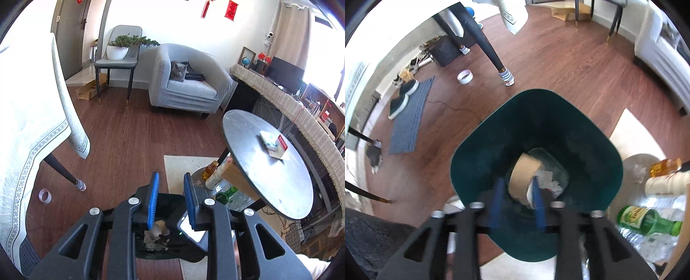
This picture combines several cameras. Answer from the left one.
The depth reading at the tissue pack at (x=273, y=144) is thirty-three centimetres.
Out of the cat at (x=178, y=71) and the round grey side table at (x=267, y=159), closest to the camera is the round grey side table.
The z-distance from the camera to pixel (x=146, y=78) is one hundred fifty centimetres.
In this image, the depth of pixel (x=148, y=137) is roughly one hundred centimetres.
